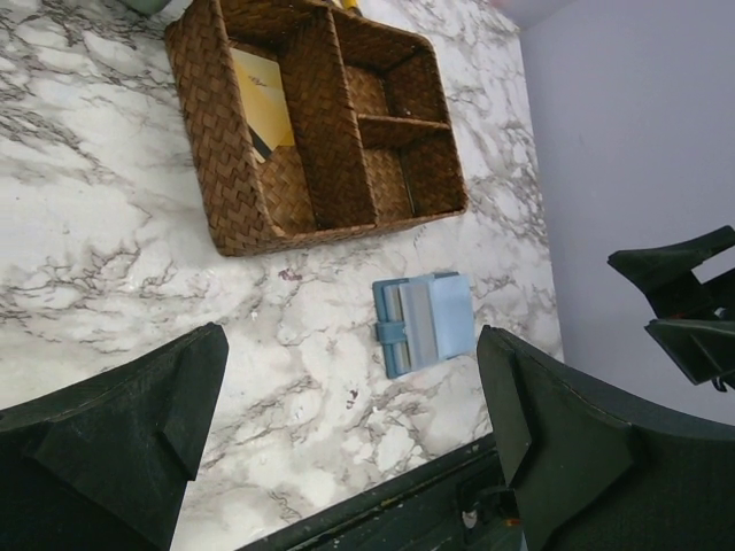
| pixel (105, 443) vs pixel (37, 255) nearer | pixel (105, 443) |
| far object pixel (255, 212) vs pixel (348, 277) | pixel (348, 277) |
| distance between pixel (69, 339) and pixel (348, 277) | 245 millimetres |
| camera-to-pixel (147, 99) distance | 331 millimetres |
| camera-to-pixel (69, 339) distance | 276 millimetres |
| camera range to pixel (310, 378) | 403 millimetres |
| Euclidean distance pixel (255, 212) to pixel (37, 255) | 133 millimetres |
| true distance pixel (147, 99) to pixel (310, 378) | 259 millimetres |
